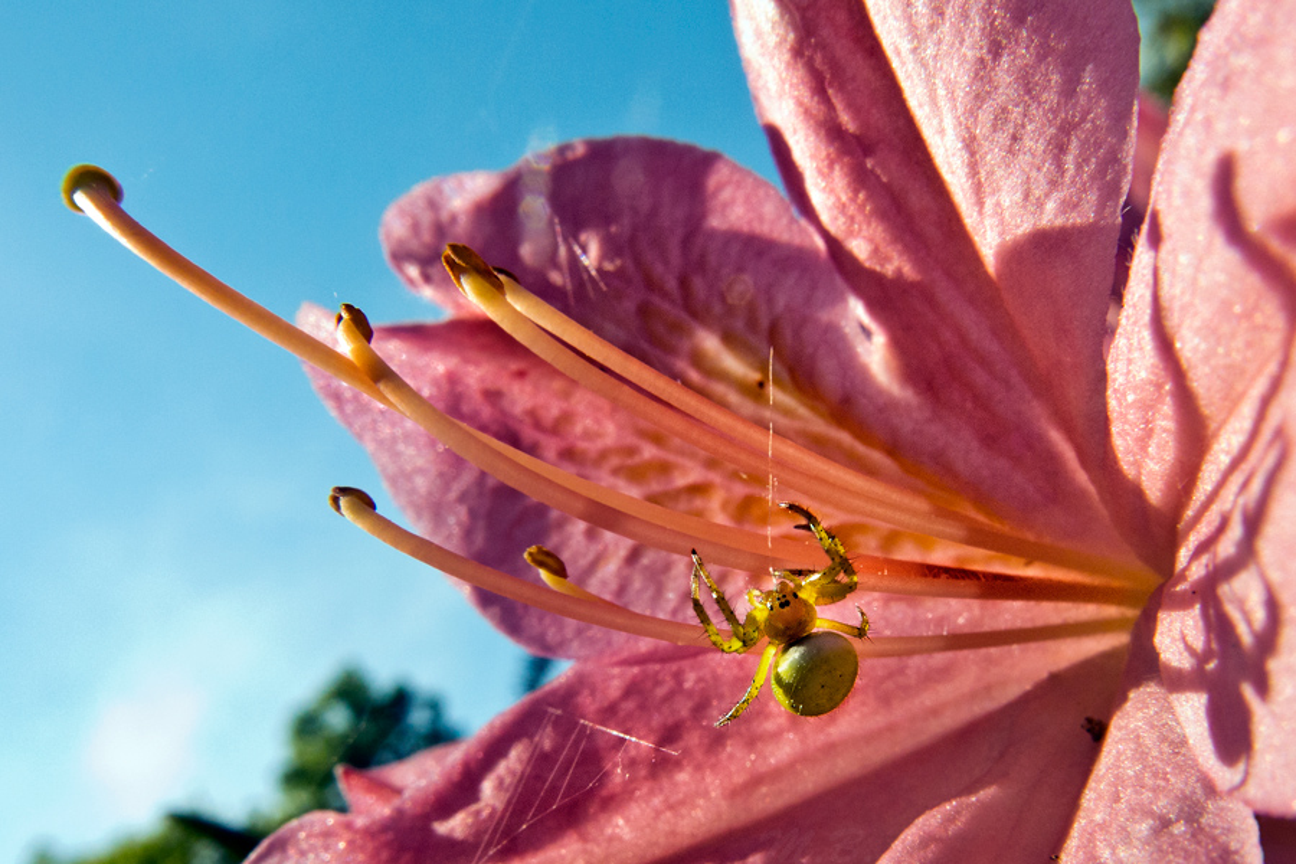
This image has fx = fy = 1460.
In this picture, how far from the camera is the pistil at x=634, y=511, in millimetres? A rough figure will do.
62 mm.

Measure the pistil at x=634, y=511 to the spider at x=794, y=628, straight line. Answer in millimetres. A rough figure will do.
9 mm.

Say the depth of the spider at x=794, y=628. Answer in millimetres. A rough figure will do.
58 mm.

From where this photo was taken, how far away is pixel x=1193, y=354, in millimetres? A rough figure will do.
51 mm.

Estimate depth: pixel x=1106, y=36. Answer in millimetres. A rough figure will do.
54 mm.

